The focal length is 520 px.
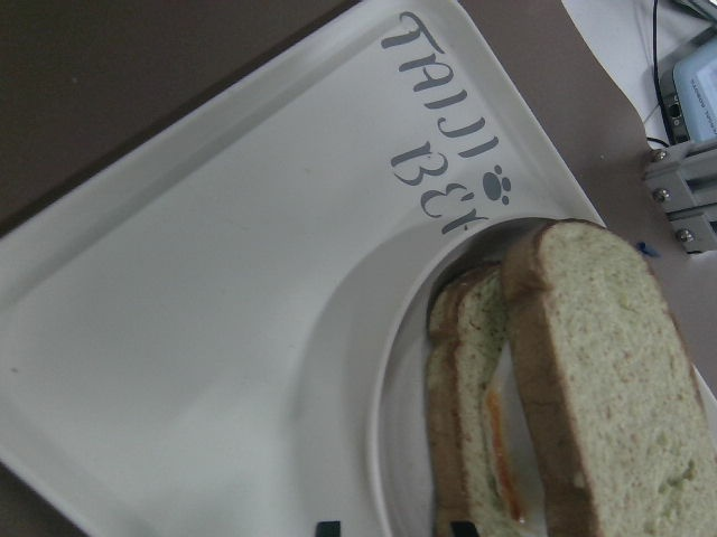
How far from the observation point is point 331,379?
0.676 feet

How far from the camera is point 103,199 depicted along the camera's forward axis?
17.7 centimetres

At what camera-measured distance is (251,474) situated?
186 millimetres

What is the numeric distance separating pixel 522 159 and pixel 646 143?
0.12 metres

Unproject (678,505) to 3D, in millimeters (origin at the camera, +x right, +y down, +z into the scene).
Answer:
(125, 92, 201)

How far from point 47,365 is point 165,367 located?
35 millimetres

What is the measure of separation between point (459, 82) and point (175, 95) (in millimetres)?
140

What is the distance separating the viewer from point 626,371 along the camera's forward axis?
20.5cm

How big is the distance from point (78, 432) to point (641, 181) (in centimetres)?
32.6

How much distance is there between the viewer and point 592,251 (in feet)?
0.69

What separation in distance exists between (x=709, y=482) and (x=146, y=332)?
23.2 centimetres

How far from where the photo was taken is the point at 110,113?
0.18 metres

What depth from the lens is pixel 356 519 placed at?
20.1 cm

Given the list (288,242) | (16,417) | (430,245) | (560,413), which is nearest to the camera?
(16,417)

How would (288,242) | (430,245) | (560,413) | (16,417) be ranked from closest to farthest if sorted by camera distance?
1. (16,417)
2. (560,413)
3. (288,242)
4. (430,245)

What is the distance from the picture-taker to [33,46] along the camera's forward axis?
0.18 metres

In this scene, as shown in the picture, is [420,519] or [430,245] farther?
[430,245]

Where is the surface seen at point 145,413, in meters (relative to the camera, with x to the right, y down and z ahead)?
(-0.071, 0.048, 0.174)

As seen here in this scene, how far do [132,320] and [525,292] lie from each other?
0.14 meters

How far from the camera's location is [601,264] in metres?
0.21

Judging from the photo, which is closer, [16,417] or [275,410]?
[16,417]

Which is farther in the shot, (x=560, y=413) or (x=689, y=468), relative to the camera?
(x=689, y=468)

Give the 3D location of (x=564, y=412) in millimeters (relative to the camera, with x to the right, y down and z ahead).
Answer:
(72, 50, 182)
